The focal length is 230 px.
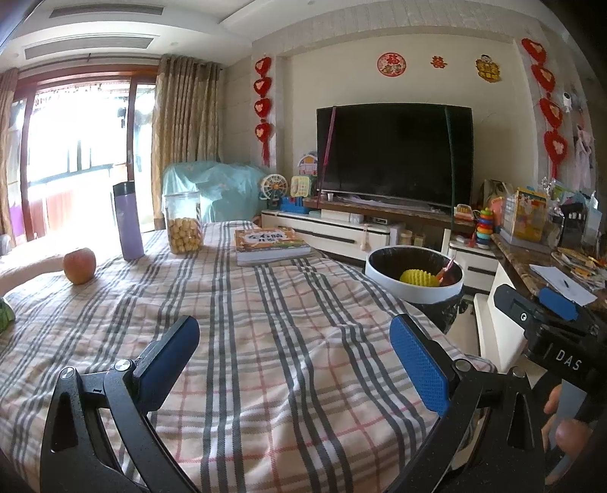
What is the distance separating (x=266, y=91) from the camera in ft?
6.561

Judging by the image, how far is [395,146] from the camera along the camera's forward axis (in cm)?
138.0

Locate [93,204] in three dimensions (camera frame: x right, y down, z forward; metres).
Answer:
(-3.064, -0.704, 2.591)

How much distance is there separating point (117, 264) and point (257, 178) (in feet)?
5.787

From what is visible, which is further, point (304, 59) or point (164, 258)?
point (304, 59)

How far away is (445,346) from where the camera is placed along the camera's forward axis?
218mm

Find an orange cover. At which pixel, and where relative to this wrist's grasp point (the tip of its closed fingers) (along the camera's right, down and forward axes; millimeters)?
[269, 244], offset (-49, -46, 389)

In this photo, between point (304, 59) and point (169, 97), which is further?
point (169, 97)

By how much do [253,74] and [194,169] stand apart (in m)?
1.247

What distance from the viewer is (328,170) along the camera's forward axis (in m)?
1.773

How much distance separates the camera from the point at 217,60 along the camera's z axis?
2.148 meters

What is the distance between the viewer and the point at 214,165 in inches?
92.10

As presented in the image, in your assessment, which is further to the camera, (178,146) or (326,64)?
(178,146)

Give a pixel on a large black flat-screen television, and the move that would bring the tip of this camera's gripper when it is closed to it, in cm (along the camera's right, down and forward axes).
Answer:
(395,151), offset (70.6, -70.7, 126.8)

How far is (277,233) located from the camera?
599 mm

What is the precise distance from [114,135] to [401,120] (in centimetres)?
382.1

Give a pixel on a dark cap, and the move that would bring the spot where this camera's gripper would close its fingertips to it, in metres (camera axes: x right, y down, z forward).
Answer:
(125,188), offset (-0.406, -0.184, 0.320)

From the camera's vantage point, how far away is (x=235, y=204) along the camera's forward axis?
192.1 cm

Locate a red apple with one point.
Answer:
[79, 265]

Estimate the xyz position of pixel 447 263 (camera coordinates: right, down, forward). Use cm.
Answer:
(32.7, 2.9, 41.5)

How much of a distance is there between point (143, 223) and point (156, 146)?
0.873 metres
